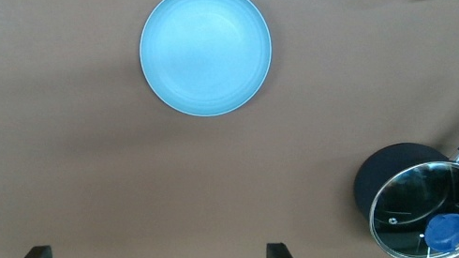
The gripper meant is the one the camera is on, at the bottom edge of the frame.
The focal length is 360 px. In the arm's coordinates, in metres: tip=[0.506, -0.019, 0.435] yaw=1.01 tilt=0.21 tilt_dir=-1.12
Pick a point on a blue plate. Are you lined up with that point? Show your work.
Blue plate: pixel (206, 47)
Where the gripper would land: (205, 75)
Error right in the image ≈ 0.001 m
Error up in the image ≈ 0.045 m
Image right, in the arm's axes = (cos(yaw), sin(yaw)) = (cos(1.01), sin(1.01)) = (0.532, 0.847)
Image up, in the arm's axes = (-sin(yaw), cos(yaw)) = (-0.847, 0.532)
Move = error right × image right + error up × image up = 0.001 × (0.532, 0.847) + 0.045 × (-0.847, 0.532) = (-0.038, 0.025) m
New position = tip + move = (0.506, -0.019) + (-0.038, 0.025) = (0.468, 0.006) m
Distance to move = √((-0.038)² + 0.025²) = 0.045 m
Lined up (within 0.02 m)? 0.045 ≥ 0.02, so no
